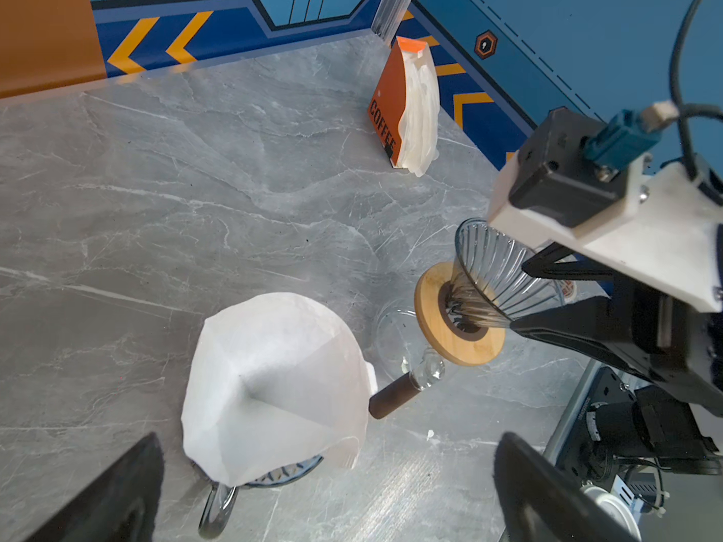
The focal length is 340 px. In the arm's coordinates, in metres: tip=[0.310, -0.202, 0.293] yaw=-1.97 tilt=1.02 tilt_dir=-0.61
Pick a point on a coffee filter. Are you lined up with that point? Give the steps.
Coffee filter: pixel (278, 382)
Going straight down, the gripper lands at: (264, 463)
Offset right in the image: about 0.016 m
Offset up in the image: about 0.050 m
Image right, in the arm's axes = (cos(yaw), sin(yaw)) = (cos(-1.97), sin(-1.97)) = (-0.389, -0.921)
Image up, in the arm's axes = (-sin(yaw), cos(yaw)) = (0.921, -0.389)
Move = offset right * image right + offset up * image up = 0.016 * (-0.389, -0.921) + 0.050 * (0.921, -0.389) = (0.040, -0.034) m
Goal = tip + move = (0.310, -0.202) + (0.040, -0.034) = (0.350, -0.236) m
Distance to move = sqrt(0.040^2 + (-0.034)^2) = 0.052 m
Lined up (within 0.02 m)? 0.052 >= 0.02, so no
